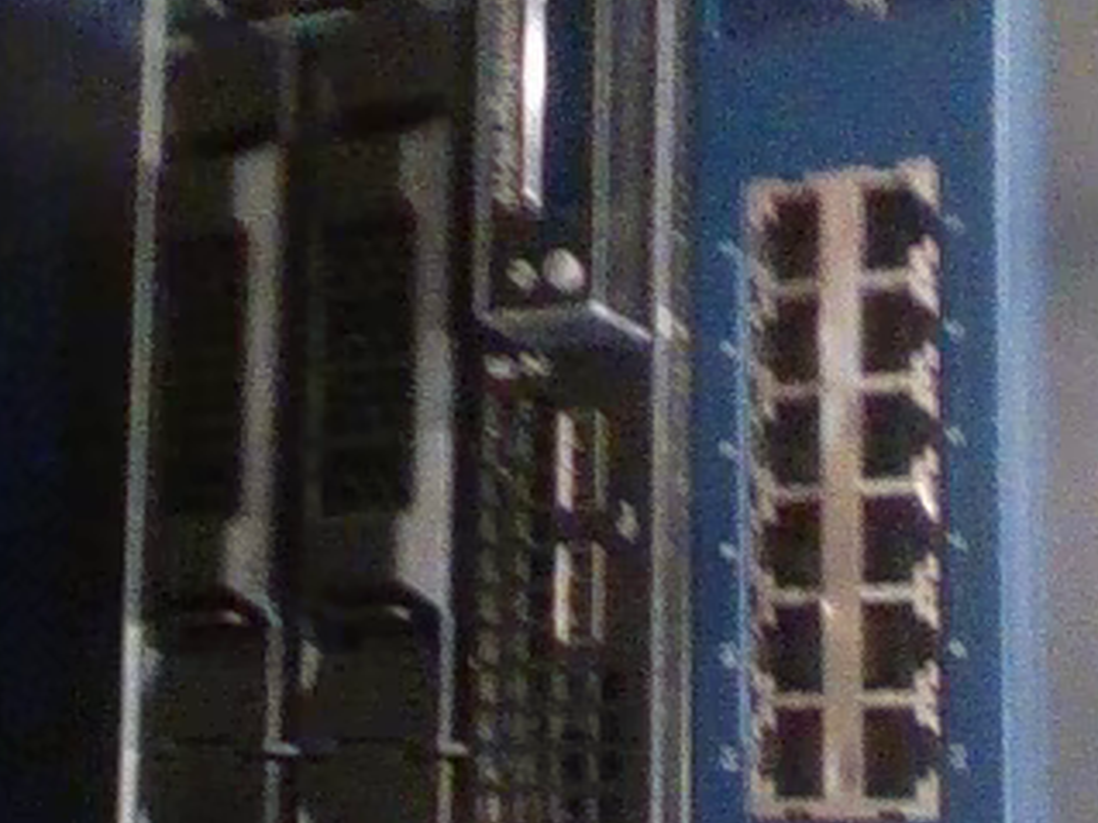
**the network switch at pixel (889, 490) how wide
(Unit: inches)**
1.0

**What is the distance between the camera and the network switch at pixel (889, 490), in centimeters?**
27.6

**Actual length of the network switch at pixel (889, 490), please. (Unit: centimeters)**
8.8

